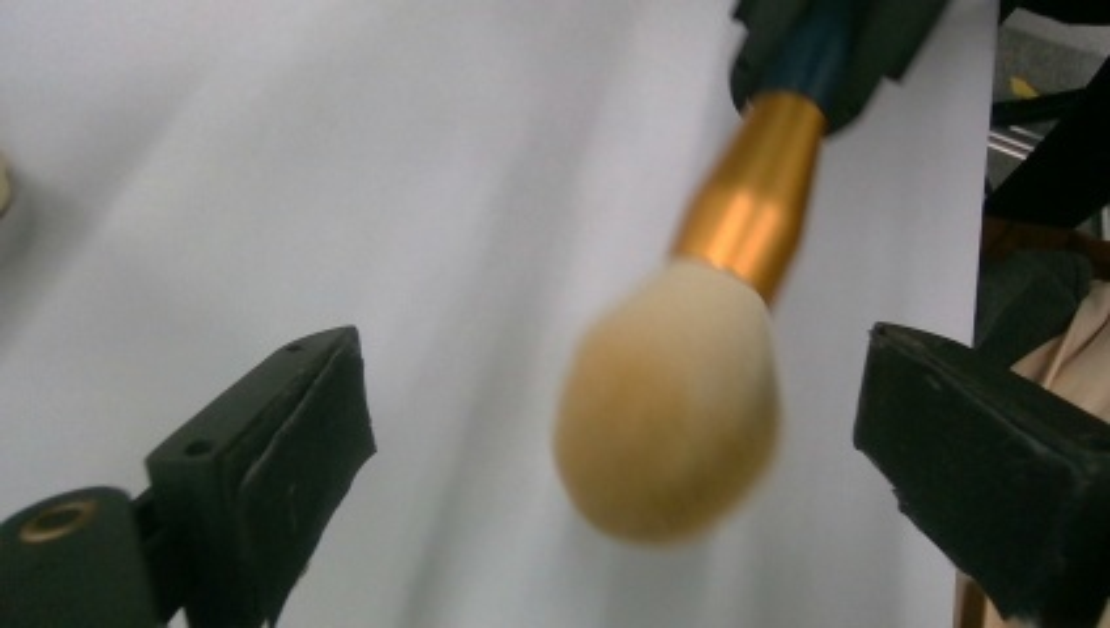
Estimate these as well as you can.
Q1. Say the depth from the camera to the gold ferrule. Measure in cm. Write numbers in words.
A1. Eleven centimetres.

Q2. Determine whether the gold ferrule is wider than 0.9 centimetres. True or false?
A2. True.

